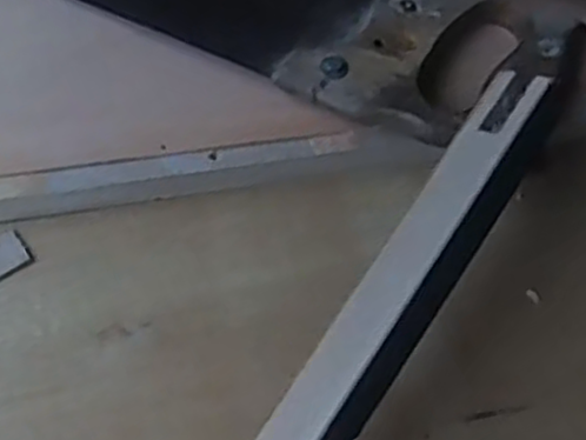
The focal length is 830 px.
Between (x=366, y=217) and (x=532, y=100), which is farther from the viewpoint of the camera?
(x=366, y=217)

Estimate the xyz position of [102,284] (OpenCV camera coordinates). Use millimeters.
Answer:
(-118, 40, 505)

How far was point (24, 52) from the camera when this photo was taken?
20.84 inches

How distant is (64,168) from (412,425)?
0.260 m

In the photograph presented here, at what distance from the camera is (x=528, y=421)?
19.69 inches

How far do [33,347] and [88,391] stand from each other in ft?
0.144

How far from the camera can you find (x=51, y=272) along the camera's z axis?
1.660 feet

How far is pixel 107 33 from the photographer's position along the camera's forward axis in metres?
0.533

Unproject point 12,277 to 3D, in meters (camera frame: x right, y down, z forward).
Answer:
(-0.175, 0.035, 0.502)

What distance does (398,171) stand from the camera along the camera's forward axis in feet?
1.752

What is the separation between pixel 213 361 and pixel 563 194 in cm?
24.4

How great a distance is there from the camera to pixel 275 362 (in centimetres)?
50.1

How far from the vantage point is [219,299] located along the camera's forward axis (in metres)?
0.511

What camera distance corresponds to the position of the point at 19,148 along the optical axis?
1.652 feet

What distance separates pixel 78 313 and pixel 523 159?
0.910 ft

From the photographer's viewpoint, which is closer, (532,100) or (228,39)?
(532,100)

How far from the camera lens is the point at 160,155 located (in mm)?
512

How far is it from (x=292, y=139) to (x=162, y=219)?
96 mm

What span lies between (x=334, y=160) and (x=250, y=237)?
73 millimetres

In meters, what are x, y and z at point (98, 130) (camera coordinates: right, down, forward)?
(-0.121, -0.055, 0.509)
